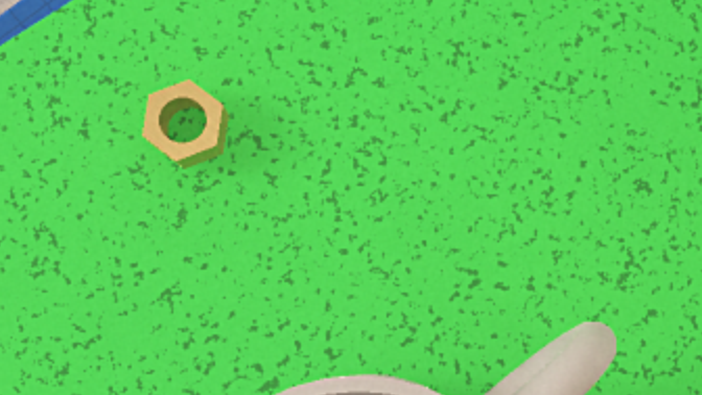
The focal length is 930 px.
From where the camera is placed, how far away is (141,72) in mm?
269

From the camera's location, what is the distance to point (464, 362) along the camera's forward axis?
251 millimetres

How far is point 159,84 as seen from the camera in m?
0.27

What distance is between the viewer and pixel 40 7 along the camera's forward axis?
27.6 cm

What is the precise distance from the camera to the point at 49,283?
260 mm
